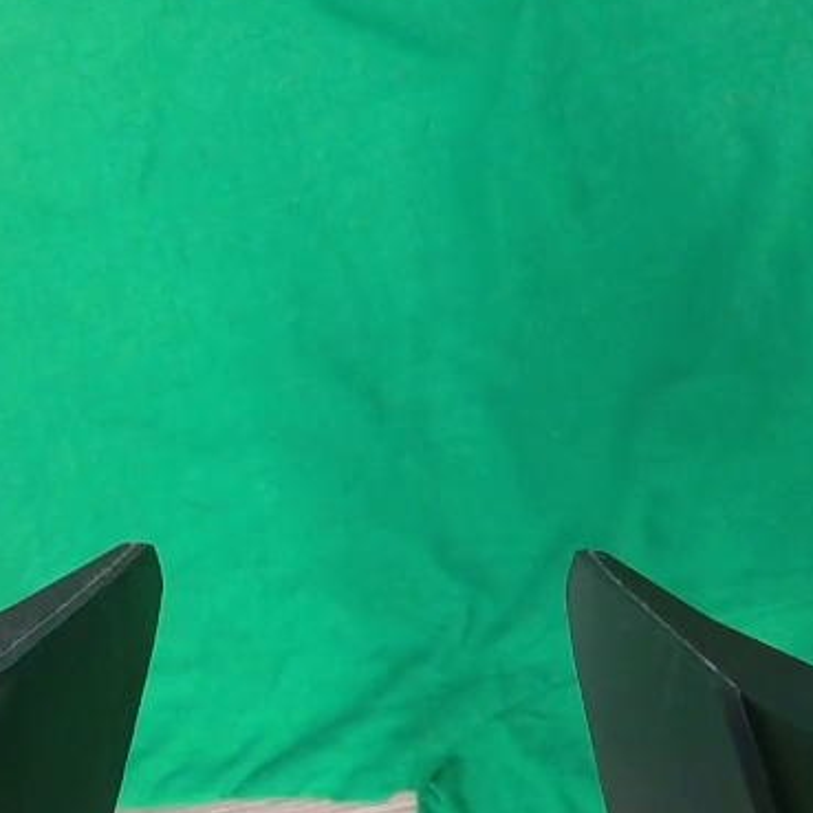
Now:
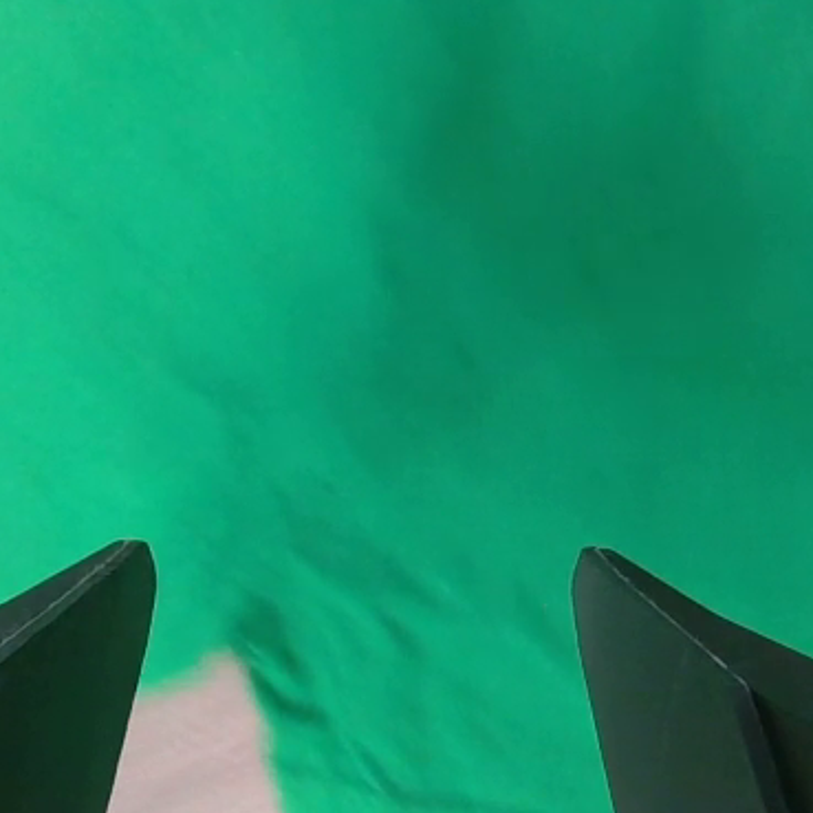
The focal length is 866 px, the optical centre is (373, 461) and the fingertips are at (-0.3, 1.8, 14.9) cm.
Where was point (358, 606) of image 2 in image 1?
[536, 773]
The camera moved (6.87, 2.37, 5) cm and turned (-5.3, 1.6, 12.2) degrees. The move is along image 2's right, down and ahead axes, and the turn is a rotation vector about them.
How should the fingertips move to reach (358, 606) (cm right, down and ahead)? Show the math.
Match in image 1: (536, 773)
Lens distortion: small
Without the rotation = (536, 773) rotated by (5.3, -1.6, -12.2) degrees = (559, 647)
Disparity in x = 559 - 358 = 201 px
Pixels from centre = 559 - 373 = 186 px
Depth = (focal length * move right - pixels from centre * move ahead) / disparity = (866 * 6.87 - 186 * 5) / 201 = (5949.42 - 930) / 201 = 5019.42 / 201 = 25.0 cm
Right of the camera = (x - centre x) * depth / focal length = (358 - 373) * 25.0 / 866 = -0.4 cm
Down from the camera = (y - centre y) * depth / focal length = (606 - 461) * 25.0 / 866 = 4.2 cm
Offset = (right, down, depth) - fingertips = (-0.4, 4.2, 25.0) - (-0.3, 1.8, 14.9) = (-0.1, 2.4, 10.1) cm
Between the fingers? no
